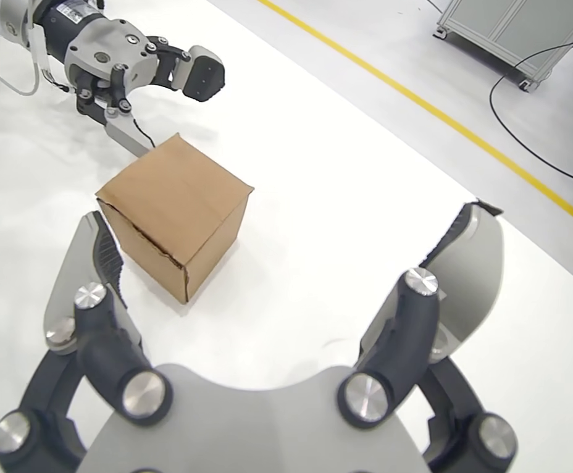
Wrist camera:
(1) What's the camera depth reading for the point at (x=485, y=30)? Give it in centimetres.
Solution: It's 237.0 centimeters away.
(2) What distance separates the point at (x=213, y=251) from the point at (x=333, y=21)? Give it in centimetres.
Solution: It comes to 263.3 centimeters.
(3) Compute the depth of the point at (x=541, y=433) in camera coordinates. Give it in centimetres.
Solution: Roughly 28.6 centimeters from the viewpoint.
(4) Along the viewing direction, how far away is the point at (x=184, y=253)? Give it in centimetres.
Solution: I'd estimate 19.1 centimeters.
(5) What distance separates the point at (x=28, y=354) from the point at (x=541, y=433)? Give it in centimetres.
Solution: My estimate is 43.5 centimeters.
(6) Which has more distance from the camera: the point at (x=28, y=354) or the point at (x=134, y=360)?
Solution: Farther: the point at (x=28, y=354)
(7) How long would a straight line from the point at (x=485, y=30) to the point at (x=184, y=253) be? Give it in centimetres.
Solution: About 333.1 centimeters.
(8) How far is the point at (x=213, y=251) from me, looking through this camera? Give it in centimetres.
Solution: Estimated at 23.2 centimeters.
